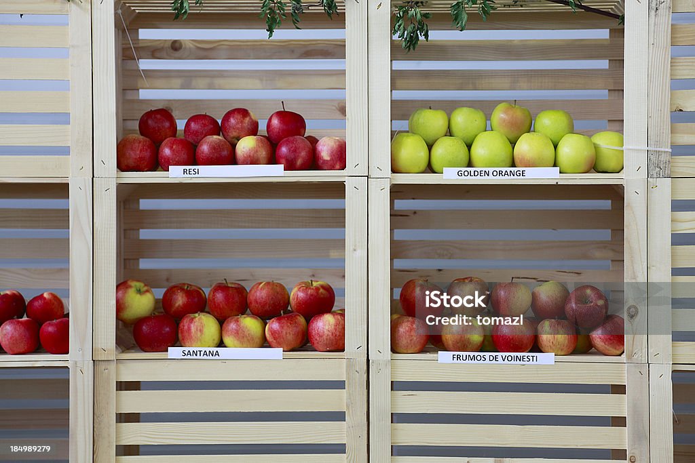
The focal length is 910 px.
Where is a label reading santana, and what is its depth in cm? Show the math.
Location: (226, 352)
Edges: (167, 352), (282, 354)
Apparent size = sqrt((282 - 167)**2 + (354 - 352)**2) = 115 px
Physical size ~ 20.3 cm
Depth = focal length * physical size / apparent size = 910 * 20.3 / 115 = 160.6 cm
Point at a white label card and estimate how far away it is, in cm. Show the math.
Location: (498, 357)
Edges: (440, 356), (554, 358)
Apparent size = sqrt((554 - 440)**2 + (358 - 356)**2) = 114 px
Physical size ~ 20.1 cm
Depth = focal length * physical size / apparent size = 910 * 20.1 / 114 = 160.4 cm
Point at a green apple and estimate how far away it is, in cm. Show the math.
Location: (491, 150)
Edges: (470, 149), (512, 152)
Apparent size = sqrt((512 - 470)**2 + (152 - 149)**2) = 42 px
Physical size ~ 7.4 cm
Depth = focal length * physical size / apparent size = 910 * 7.4 / 42 = 160.3 cm
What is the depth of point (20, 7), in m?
1.63
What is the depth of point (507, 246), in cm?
186.6
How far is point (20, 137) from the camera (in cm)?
162.6
